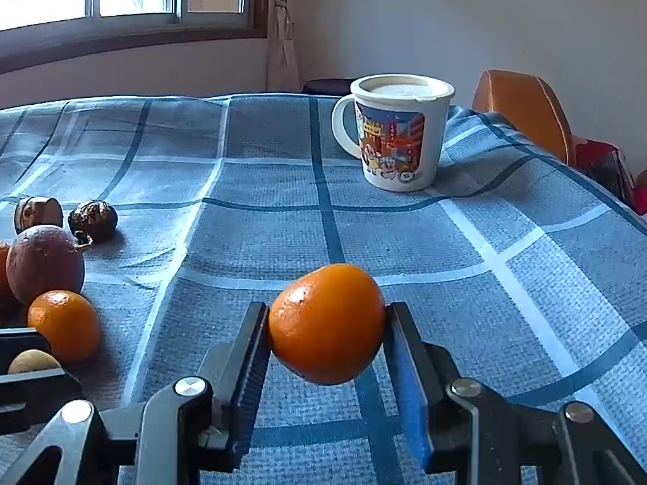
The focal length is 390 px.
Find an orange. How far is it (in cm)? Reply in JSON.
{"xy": [328, 324], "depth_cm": 10.2}
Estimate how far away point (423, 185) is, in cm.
36.6
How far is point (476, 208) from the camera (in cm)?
29.5
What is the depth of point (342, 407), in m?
0.151
